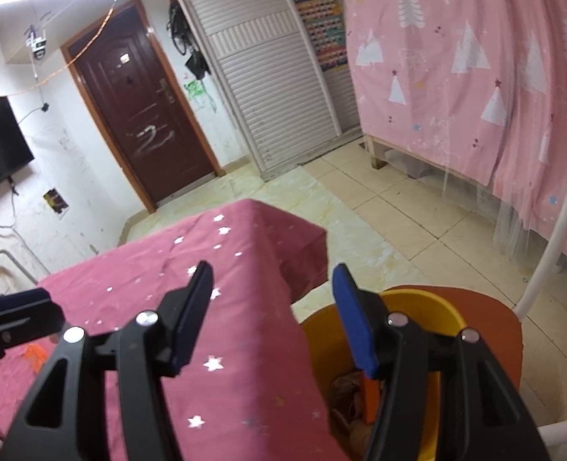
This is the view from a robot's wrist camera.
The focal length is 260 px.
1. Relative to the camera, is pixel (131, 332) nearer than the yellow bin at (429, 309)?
yes
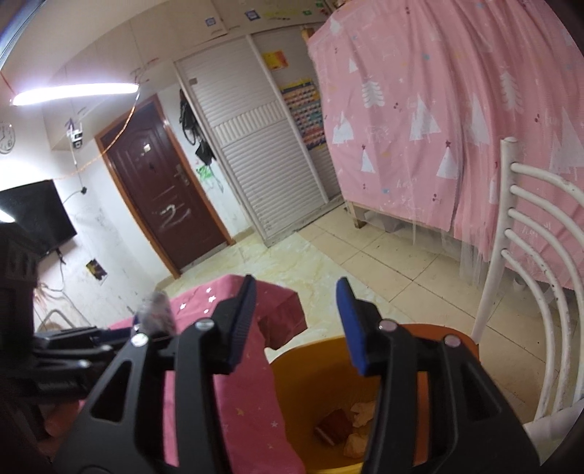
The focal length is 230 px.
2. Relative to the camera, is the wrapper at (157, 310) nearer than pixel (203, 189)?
yes
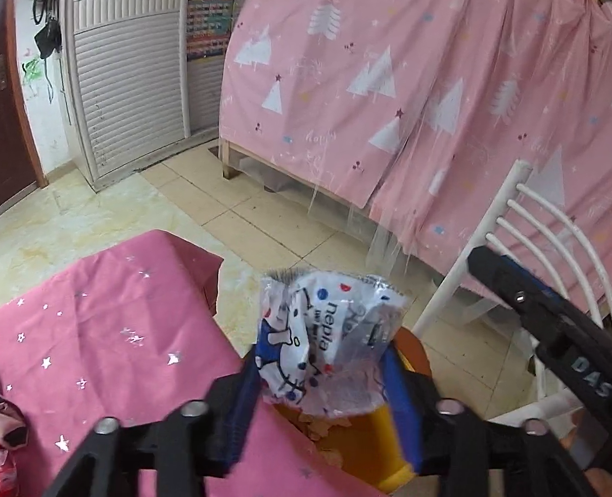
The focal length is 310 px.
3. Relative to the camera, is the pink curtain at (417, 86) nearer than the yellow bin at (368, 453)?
no
